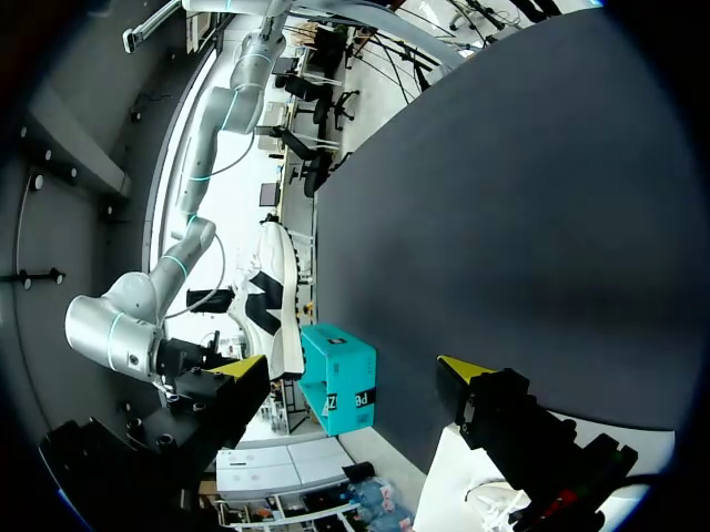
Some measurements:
(1) please estimate depth for pixel column 297, row 395
(A) 345 centimeters
(B) 212 centimeters
(C) 130 centimeters
(D) 563 centimeters
Solution: (A) 345 centimeters
(2) Estimate how far from the lens pixel column 174, row 302 is.
(A) 58 centimeters
(B) 124 centimeters
(C) 266 centimeters
Solution: (C) 266 centimeters
(3) Depth to pixel column 328, row 387, please.
(A) 120 centimeters
(B) 59 centimeters
(C) 244 centimeters
Solution: (B) 59 centimeters
(4) Going by depth from the camera, is pixel column 303, row 380 the nearer one relative to pixel column 511, row 364?
(A) No
(B) Yes
Solution: (A) No
(5) Tell me how far it is between pixel column 174, row 302 and pixel column 328, row 387.
(A) 1012 centimeters
(B) 326 centimeters
(C) 185 centimeters
(D) 574 centimeters
Solution: (B) 326 centimeters
